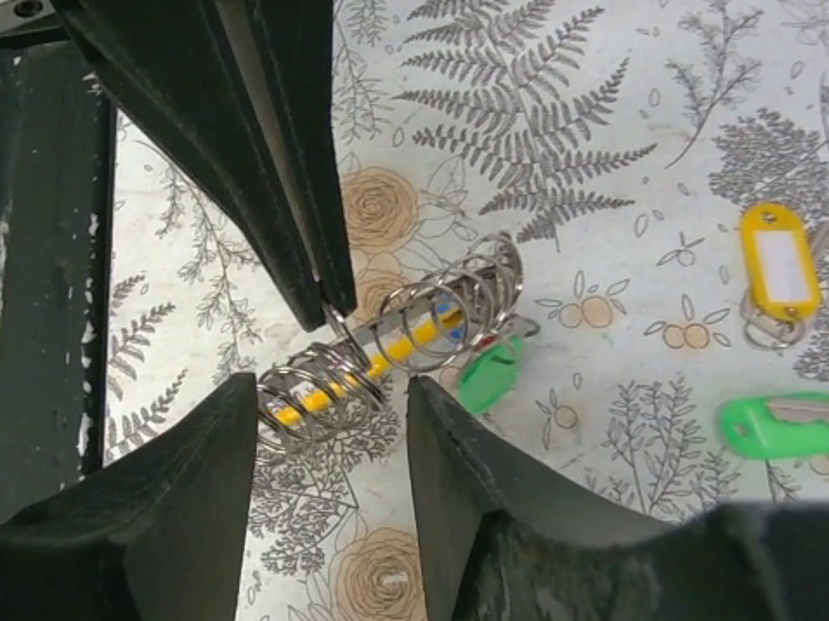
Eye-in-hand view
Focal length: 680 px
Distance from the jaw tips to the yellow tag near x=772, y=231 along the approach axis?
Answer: ~0.106 m
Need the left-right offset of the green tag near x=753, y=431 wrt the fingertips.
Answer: right by 0.143 m
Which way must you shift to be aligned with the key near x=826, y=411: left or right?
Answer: right
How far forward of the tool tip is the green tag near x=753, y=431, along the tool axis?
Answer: ~0.034 m
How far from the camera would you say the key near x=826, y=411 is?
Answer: ~0.229 m
